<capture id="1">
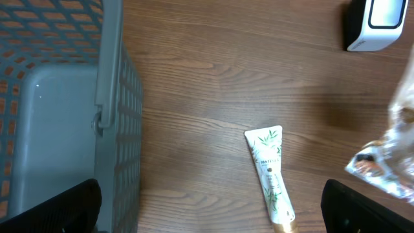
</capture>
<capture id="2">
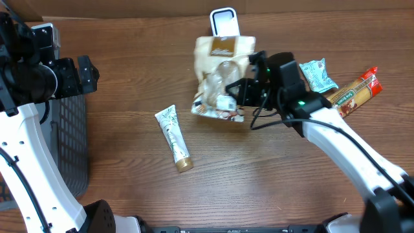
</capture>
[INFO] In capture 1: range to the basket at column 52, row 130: 16.9 inches
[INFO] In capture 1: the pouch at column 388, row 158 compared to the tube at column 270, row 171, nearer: the pouch
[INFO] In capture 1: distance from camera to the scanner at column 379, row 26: 17.0 inches
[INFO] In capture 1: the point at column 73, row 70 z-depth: 17.4 inches
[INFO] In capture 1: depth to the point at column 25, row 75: 16.5 inches
